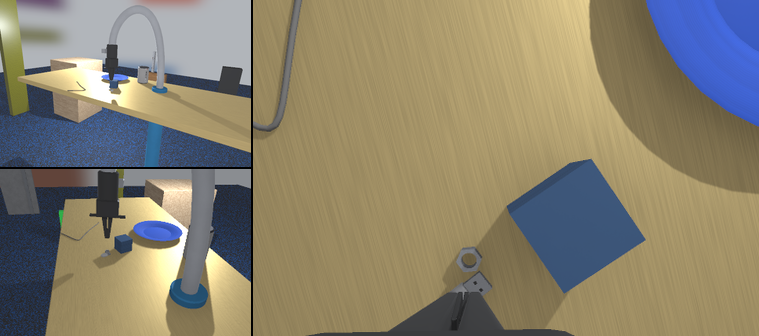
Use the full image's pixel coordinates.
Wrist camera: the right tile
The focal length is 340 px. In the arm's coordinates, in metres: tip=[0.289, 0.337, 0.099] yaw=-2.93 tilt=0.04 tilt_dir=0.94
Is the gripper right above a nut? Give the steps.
Nut: pixel (464, 264)
Going straight down, the gripper lands at: (472, 269)
Offset right in the image ~ -0.005 m
Offset up in the image ~ 0.003 m
Image right, in the arm's axes = (cos(yaw), sin(yaw)) = (cos(-2.93), sin(-2.93)) = (-0.978, -0.210)
Image up, in the arm's axes = (-sin(yaw), cos(yaw)) = (0.210, -0.978)
Move = offset right * image right + offset up * image up = -0.005 * (-0.978, -0.210) + 0.003 * (0.210, -0.978) = (0.006, -0.002) m
Target = tip + move = (0.289, 0.337) + (0.006, -0.002) = (0.295, 0.335) m
Distance to move = sqrt(0.006**2 + (-0.002)**2) = 0.006 m
Lined up (within 0.02 m)? 0.006 < 0.02, so yes
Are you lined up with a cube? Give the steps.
Cube: pixel (575, 223)
Going straight down, the gripper lands at: (472, 269)
Offset right in the image ~ 0.050 m
Offset up in the image ~ 0.032 m
Image right, in the arm's axes = (cos(yaw), sin(yaw)) = (cos(-2.93), sin(-2.93)) = (-0.978, -0.210)
Image up, in the arm's axes = (-sin(yaw), cos(yaw)) = (0.210, -0.978)
Move = offset right * image right + offset up * image up = 0.050 * (-0.978, -0.210) + 0.032 * (0.210, -0.978) = (-0.042, -0.042) m
Target = tip + move = (0.289, 0.337) + (-0.042, -0.042) = (0.247, 0.295) m
Distance to move = sqrt((-0.042)**2 + (-0.042)**2) = 0.059 m
Lined up (within 0.02 m)? 0.059 >= 0.02, so no
